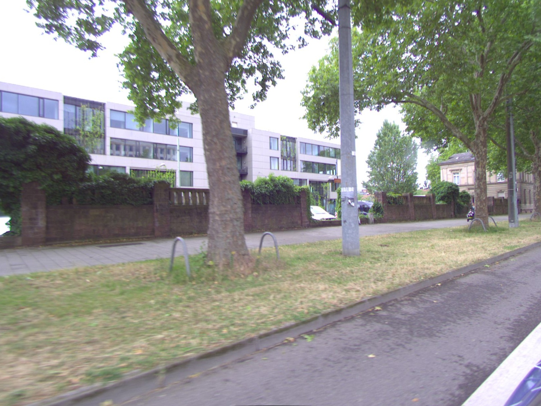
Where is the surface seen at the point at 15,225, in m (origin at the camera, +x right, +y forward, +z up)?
(-9.03, 12.01, -0.76)

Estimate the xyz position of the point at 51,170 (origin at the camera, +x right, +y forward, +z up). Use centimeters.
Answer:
(-828, 1283, 120)

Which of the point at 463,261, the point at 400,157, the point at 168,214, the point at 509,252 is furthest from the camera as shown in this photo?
the point at 400,157

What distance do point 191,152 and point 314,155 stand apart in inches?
1150

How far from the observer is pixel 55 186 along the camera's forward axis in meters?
12.6

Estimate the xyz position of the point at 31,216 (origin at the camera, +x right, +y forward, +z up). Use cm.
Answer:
(-853, 1210, -47)

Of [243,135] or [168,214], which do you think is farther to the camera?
[243,135]

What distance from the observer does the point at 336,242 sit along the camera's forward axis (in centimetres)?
1237

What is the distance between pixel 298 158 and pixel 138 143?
32.6m

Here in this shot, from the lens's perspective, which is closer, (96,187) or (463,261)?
(463,261)

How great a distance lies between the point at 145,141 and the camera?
5076 cm

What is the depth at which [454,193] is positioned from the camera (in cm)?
3632

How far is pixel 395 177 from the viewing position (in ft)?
175

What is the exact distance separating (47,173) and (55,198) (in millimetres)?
933

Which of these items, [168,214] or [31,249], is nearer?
[31,249]

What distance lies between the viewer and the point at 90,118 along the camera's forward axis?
147 ft

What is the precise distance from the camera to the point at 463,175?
62012 mm

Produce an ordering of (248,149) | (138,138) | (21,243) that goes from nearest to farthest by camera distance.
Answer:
(21,243) < (138,138) < (248,149)

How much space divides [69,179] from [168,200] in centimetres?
408

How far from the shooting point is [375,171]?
52.6 m

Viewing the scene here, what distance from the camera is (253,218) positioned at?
1866cm

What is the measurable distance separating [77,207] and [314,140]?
6361 cm

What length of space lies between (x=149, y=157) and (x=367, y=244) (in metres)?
44.0
